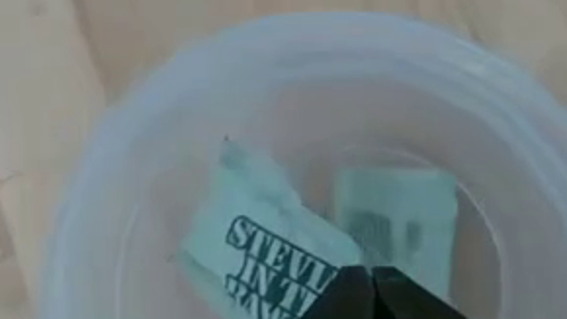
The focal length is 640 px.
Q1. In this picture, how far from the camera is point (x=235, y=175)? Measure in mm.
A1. 162 mm

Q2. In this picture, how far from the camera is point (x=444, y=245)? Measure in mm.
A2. 145 mm

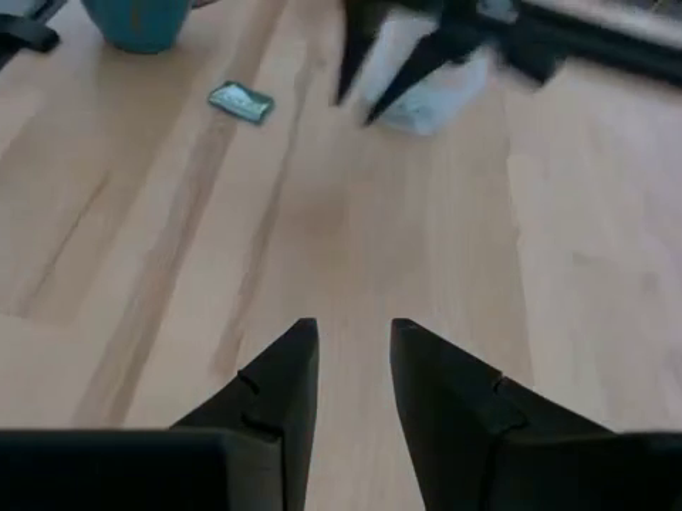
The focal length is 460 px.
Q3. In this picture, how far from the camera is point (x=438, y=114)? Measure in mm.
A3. 384 mm

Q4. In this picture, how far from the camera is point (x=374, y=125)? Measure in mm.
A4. 394 mm

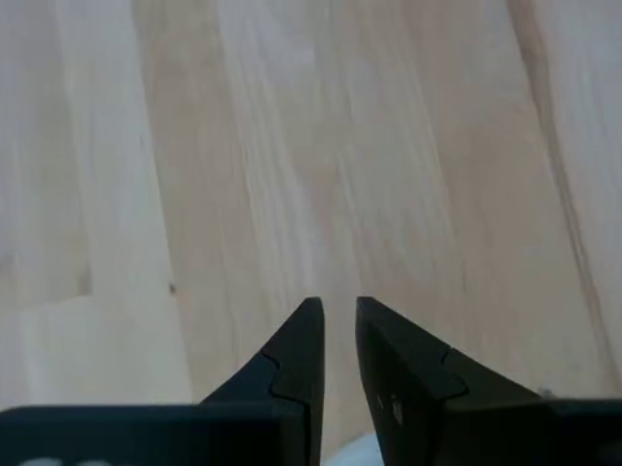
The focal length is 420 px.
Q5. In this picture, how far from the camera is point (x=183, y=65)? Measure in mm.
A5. 223 mm

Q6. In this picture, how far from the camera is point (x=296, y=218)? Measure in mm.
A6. 207 mm

